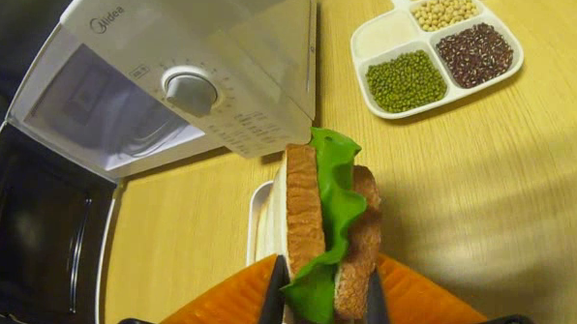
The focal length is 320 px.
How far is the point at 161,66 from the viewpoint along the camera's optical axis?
193 mm

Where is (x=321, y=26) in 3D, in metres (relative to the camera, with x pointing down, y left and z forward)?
(-0.203, -0.042, 0.373)

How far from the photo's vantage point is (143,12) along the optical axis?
0.493ft

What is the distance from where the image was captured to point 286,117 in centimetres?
24.9

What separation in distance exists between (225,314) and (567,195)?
8.40 inches

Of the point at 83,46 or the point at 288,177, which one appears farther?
the point at 83,46

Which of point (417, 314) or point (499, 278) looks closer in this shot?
point (417, 314)

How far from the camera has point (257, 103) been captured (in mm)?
229

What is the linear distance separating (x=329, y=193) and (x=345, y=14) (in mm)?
329

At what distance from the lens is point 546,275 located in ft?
0.430

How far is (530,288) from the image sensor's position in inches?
5.30

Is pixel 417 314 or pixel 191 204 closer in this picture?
pixel 417 314

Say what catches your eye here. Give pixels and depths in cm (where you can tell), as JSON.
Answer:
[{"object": "white box-shaped microwave oven", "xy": [181, 50], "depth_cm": 18.1}, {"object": "light wooden table", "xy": [568, 178], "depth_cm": 14.5}, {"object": "small white tray", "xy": [264, 234]}]

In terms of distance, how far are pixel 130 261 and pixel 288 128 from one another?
34.5cm

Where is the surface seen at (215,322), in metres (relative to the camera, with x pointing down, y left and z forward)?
(0.063, 0.026, 0.090)

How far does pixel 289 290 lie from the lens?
0.117m

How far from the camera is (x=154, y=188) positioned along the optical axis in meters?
0.438

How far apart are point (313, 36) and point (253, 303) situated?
0.334 meters
